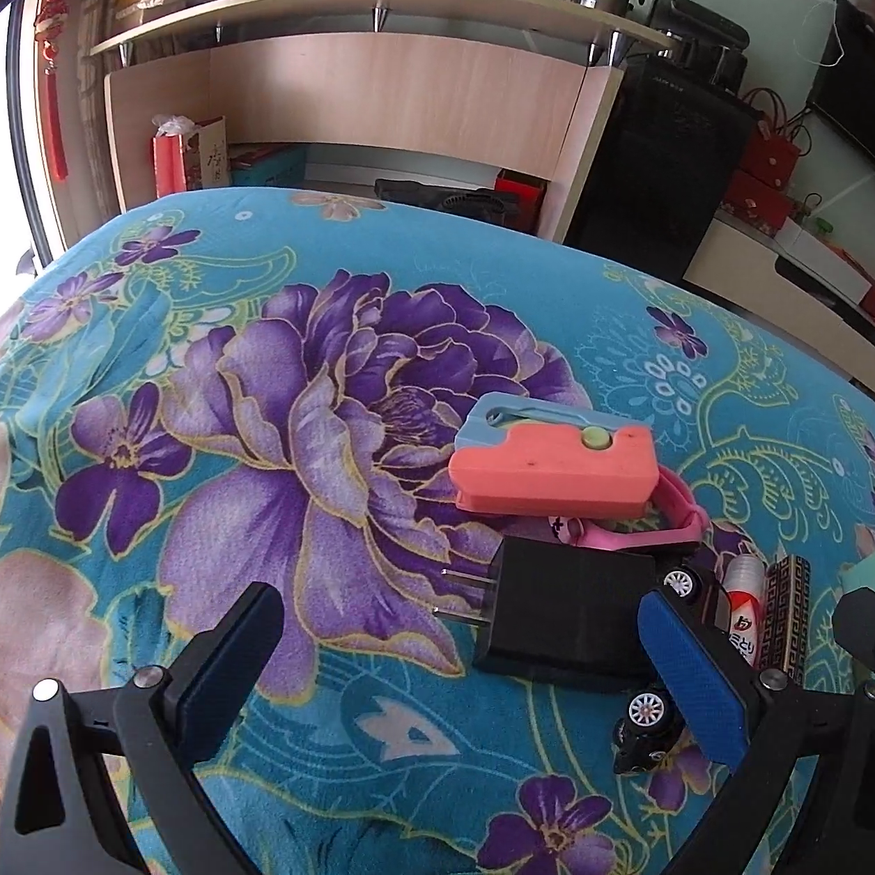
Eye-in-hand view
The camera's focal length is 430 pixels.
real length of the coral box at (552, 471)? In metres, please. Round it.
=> 0.07 m
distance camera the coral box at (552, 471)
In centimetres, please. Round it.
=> 13 cm
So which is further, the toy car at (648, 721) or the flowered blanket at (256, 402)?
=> the flowered blanket
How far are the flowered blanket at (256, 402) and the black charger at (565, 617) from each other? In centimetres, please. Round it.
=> 14 cm
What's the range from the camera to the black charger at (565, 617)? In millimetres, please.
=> 110 mm
